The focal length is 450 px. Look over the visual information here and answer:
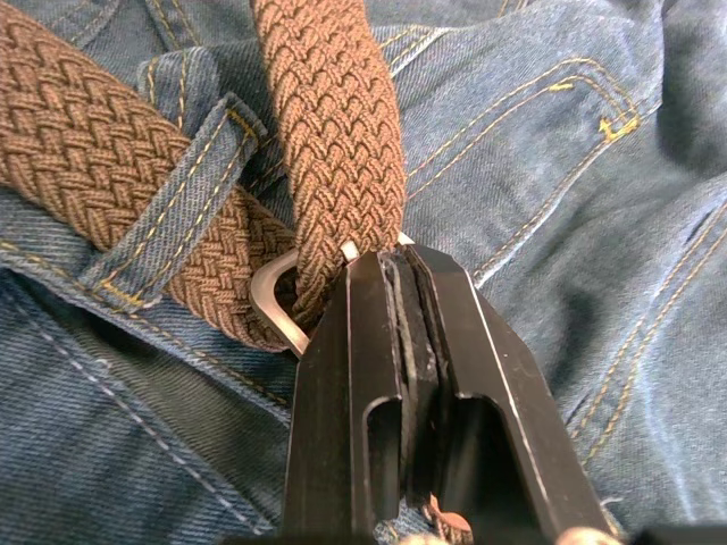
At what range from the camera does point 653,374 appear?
0.420ft

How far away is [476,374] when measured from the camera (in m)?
0.060

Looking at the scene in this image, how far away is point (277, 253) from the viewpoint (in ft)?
0.326

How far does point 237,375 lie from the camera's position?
0.340 feet

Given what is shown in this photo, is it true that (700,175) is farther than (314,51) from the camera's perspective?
Yes

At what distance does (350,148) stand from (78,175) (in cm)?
5.3

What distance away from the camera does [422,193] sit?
13.3 cm

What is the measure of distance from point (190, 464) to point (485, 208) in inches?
4.10

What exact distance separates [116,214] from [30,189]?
1.5cm

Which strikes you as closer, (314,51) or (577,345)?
(314,51)

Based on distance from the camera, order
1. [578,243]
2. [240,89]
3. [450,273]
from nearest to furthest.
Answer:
1. [450,273]
2. [240,89]
3. [578,243]

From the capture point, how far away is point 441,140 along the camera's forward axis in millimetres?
136

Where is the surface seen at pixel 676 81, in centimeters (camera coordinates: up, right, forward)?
(7.8, 13.2, 18.5)

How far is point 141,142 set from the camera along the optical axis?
0.091 metres

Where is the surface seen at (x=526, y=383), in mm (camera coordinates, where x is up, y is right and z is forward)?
(-16, 23, 62)

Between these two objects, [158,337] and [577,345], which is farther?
[577,345]

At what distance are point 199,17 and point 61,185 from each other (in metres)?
0.091

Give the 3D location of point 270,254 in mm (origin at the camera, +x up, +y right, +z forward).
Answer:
(3, -21, 99)

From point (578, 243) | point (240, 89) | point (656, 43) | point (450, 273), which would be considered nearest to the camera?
point (450, 273)

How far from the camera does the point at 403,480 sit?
65mm

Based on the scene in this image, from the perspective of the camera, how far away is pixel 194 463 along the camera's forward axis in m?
0.096

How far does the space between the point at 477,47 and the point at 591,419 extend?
11.5 cm

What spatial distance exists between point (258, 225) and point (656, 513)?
12.2 cm
